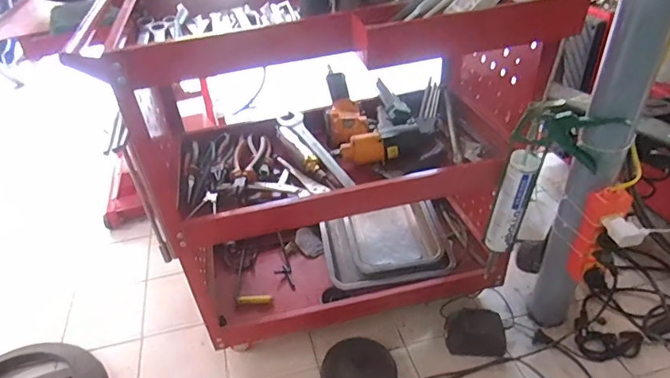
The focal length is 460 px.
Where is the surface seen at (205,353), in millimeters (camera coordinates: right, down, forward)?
(-299, 379, 1026)

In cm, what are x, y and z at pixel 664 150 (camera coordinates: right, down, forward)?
(61.6, -7.0, 91.8)

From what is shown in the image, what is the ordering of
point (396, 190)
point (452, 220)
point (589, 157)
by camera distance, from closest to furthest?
point (589, 157) → point (396, 190) → point (452, 220)

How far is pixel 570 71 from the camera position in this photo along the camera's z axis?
4.212ft

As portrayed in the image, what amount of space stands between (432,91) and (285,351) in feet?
2.22

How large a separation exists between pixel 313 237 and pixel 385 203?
33.5cm

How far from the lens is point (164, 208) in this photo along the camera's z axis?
0.75 metres

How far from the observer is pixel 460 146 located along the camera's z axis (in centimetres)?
96.5

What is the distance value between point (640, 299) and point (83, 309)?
1339 millimetres

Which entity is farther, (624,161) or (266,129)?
(266,129)

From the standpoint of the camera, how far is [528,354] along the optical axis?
0.96 m

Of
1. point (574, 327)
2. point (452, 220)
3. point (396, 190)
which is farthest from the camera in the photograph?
point (452, 220)

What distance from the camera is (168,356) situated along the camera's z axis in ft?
3.36

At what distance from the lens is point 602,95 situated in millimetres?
739

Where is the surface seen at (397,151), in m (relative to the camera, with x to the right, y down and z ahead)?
(0.121, -0.072, 0.932)

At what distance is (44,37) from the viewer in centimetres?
92.7

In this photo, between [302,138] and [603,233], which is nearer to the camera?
[603,233]

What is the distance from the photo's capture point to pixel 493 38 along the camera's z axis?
63.7 centimetres

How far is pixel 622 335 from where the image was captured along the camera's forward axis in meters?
0.96

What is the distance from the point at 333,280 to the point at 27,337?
77.2cm

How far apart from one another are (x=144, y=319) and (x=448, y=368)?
72.7cm

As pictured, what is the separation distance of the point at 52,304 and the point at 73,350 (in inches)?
8.78

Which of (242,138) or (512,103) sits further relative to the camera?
(242,138)
